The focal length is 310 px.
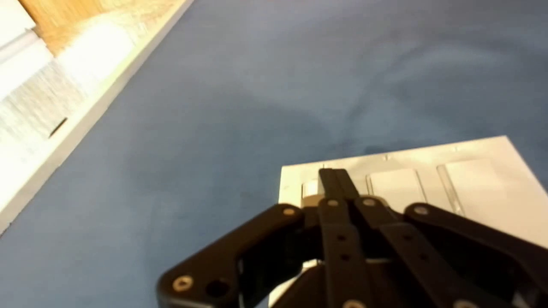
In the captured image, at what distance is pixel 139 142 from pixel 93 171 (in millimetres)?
58

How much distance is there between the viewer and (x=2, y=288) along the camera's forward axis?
25.8cm

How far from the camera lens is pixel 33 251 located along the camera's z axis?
0.920 feet

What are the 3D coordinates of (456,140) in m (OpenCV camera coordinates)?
(0.130, -0.011, 0.227)

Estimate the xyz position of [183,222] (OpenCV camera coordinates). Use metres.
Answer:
(-0.074, 0.053, 0.249)

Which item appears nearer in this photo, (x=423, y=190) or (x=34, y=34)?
(x=423, y=190)

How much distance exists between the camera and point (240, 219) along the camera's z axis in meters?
0.234

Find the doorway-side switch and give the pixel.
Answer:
[309,188]

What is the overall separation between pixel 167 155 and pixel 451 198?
0.260 m

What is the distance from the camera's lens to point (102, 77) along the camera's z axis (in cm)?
149.2

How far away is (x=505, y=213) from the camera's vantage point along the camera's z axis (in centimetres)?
17.7

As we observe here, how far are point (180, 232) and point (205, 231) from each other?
0.023 metres

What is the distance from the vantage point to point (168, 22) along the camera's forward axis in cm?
75.1

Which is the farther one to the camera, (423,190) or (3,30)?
(3,30)

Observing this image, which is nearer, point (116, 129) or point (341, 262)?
point (341, 262)

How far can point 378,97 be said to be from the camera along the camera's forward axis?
0.292 meters

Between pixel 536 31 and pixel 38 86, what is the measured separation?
1944 millimetres

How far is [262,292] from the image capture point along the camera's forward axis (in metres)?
0.108
